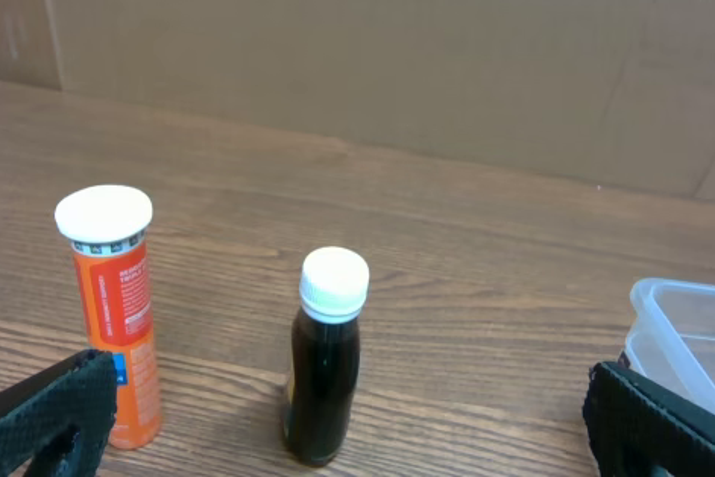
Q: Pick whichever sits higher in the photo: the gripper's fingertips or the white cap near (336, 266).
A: the white cap near (336, 266)
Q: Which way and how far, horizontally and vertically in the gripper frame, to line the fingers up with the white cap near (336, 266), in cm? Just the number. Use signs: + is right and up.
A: (-0.5, -4.5)
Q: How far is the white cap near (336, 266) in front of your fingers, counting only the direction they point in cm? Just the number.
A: 10.8
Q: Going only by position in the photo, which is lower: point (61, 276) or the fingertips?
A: the fingertips
